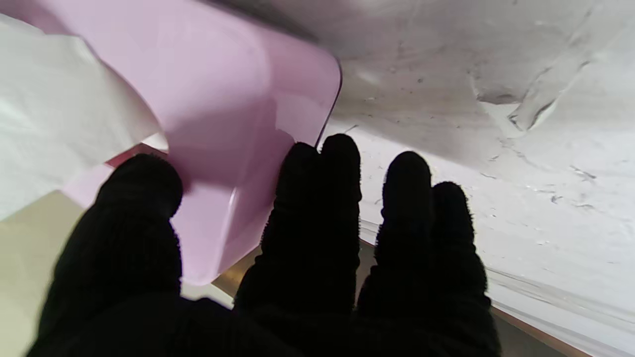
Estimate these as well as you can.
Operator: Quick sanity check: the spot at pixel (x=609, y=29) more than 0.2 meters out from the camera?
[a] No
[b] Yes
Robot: a
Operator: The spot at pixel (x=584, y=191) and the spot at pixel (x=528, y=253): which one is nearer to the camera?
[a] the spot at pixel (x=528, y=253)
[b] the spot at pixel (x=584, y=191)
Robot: b
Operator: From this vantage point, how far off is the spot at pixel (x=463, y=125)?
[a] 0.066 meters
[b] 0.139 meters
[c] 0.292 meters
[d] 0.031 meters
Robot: b
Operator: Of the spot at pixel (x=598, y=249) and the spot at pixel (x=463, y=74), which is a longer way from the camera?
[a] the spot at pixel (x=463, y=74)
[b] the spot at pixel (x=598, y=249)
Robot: b
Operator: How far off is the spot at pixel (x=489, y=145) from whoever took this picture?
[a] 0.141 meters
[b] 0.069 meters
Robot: a
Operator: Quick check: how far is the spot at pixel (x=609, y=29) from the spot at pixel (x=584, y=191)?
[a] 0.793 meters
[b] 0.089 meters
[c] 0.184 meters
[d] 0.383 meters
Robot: b
